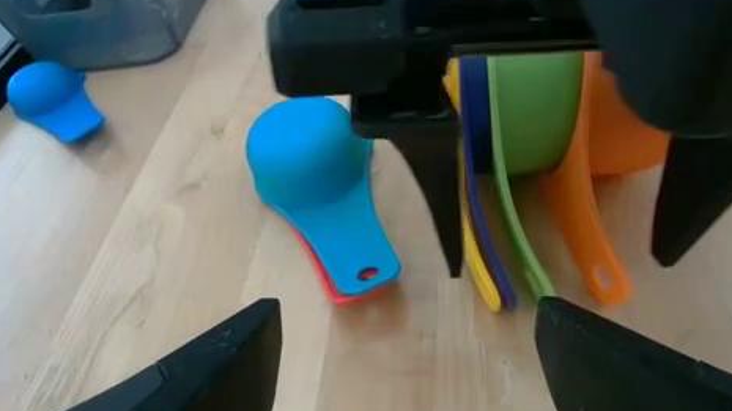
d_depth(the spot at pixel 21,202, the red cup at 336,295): 4.0 in
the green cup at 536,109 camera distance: 7.9 in
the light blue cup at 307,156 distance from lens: 10.0 in
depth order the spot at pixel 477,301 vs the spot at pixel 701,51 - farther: the spot at pixel 477,301
